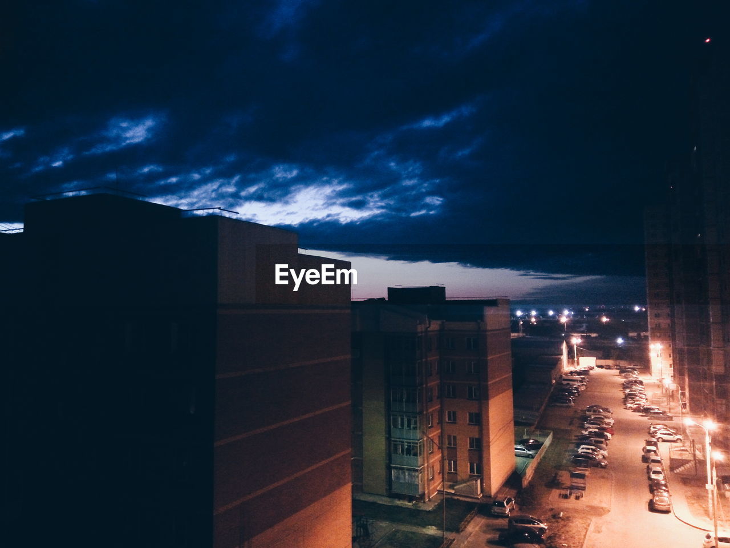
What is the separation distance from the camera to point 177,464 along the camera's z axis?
23.2 meters

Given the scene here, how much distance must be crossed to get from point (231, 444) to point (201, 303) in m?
7.16

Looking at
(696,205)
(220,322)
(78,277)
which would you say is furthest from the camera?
(696,205)

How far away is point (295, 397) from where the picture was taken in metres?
27.7

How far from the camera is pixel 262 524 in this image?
2473cm

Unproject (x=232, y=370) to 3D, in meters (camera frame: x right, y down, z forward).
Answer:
(-6.69, 4.90, 23.55)

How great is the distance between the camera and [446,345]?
50.2 m

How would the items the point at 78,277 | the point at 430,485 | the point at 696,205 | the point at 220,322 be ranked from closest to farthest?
1. the point at 220,322
2. the point at 78,277
3. the point at 430,485
4. the point at 696,205

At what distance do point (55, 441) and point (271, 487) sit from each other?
13.2 metres

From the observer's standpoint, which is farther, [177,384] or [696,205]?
[696,205]

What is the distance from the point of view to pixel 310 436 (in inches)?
1138

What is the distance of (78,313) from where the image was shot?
27.1m

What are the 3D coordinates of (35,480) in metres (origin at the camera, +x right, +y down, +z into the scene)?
(-19.59, 12.24, 27.59)

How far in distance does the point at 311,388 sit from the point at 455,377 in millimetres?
24271

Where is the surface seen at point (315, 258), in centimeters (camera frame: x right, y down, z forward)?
(-323, -99, 3047)

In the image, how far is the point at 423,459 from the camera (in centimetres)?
4528

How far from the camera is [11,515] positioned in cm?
2803

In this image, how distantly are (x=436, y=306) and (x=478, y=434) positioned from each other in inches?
551

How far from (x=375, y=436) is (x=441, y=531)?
1108cm

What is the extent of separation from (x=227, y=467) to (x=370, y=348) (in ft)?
85.2

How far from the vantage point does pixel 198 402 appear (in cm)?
2277

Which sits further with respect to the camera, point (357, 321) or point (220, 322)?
point (357, 321)

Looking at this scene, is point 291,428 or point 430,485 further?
point 430,485
